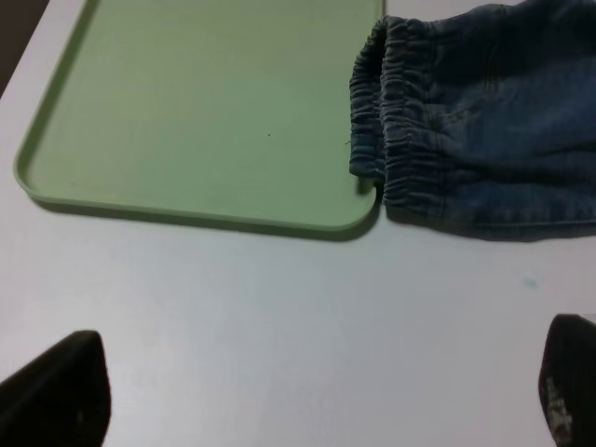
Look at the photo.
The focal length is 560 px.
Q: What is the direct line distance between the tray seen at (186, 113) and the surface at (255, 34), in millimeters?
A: 106mm
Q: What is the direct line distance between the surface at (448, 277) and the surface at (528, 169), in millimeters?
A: 100mm
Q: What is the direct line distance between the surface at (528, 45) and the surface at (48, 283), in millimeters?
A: 373mm
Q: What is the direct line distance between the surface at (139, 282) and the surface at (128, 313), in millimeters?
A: 22mm
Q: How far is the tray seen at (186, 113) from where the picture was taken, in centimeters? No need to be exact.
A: 45cm
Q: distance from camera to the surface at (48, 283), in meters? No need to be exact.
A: 0.37m
